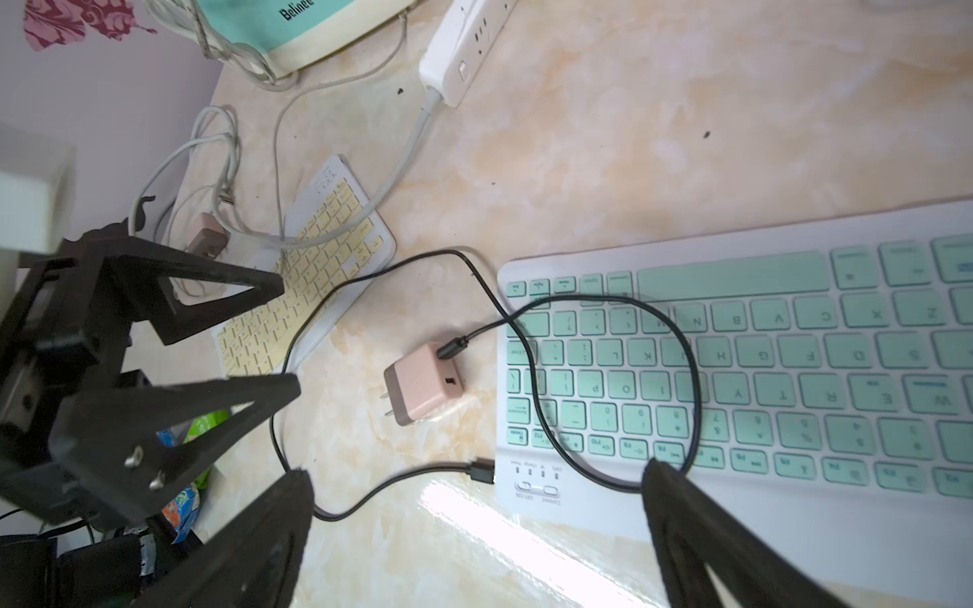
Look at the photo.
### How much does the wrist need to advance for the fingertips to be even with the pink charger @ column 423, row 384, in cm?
11.9 centimeters.

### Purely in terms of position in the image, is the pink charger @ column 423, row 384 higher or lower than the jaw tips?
Higher.

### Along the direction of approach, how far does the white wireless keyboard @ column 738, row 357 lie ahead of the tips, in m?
0.084 meters.

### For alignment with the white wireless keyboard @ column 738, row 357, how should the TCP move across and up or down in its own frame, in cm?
13.7 centimeters to the right, then 2.0 centimeters down.

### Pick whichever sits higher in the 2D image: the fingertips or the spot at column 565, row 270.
The spot at column 565, row 270.

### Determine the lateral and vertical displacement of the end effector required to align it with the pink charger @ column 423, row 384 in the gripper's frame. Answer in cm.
3.6 centimeters to the left, then 6.8 centimeters down.

